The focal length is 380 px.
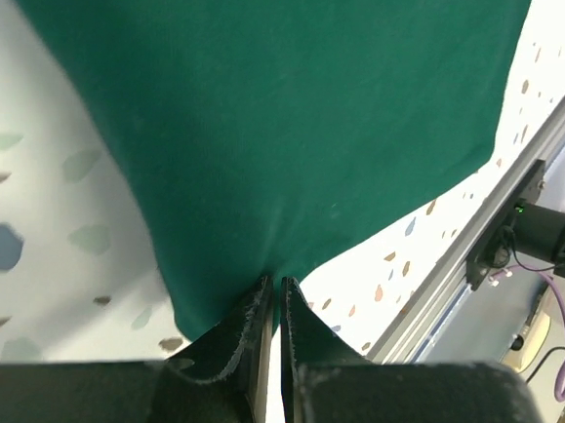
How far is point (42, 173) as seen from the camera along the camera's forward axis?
118 mm

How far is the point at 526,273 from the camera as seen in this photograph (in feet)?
2.228

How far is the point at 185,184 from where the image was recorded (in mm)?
129

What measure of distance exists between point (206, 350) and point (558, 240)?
47.0 centimetres

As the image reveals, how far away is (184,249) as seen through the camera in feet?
0.454

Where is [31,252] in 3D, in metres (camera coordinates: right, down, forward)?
(-0.080, 0.013, 0.123)

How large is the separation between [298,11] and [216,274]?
0.099 meters

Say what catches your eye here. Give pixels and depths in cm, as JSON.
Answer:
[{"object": "aluminium rail", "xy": [488, 215], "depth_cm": 42.6}]

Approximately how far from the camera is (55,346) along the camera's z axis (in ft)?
0.456

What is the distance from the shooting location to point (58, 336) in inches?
5.45

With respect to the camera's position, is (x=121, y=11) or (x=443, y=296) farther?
(x=443, y=296)

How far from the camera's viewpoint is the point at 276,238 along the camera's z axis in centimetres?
16.0

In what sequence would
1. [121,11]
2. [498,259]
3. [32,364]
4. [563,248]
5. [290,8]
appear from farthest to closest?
1. [498,259]
2. [563,248]
3. [290,8]
4. [121,11]
5. [32,364]

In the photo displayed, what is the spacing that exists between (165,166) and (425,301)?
1.101ft

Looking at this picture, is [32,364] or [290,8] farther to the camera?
[290,8]

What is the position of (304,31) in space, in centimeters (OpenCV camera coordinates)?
(0.8, -6.4, 13.5)

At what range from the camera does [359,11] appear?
14.6 centimetres

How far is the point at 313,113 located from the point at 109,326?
0.118 metres
